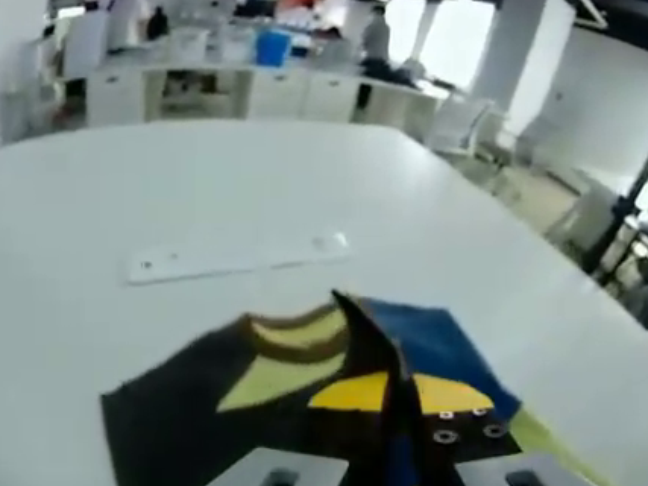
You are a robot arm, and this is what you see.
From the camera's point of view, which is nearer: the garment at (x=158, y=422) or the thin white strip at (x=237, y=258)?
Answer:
garment
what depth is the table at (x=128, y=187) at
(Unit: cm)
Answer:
47.7
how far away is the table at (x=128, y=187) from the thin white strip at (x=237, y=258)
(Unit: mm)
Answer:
278
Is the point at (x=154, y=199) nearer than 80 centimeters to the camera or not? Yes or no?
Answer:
Yes
